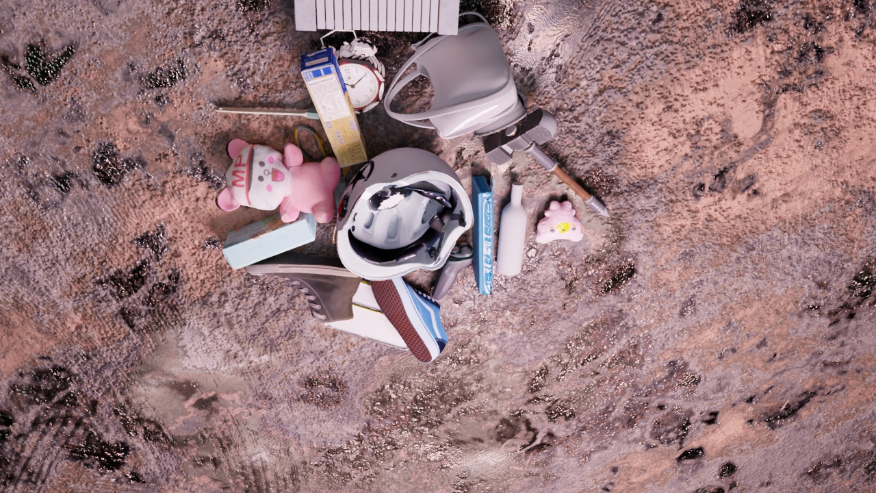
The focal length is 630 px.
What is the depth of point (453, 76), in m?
1.031
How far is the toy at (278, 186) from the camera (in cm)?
114.5
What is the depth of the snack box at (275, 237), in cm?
121.0
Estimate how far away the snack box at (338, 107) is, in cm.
106.8
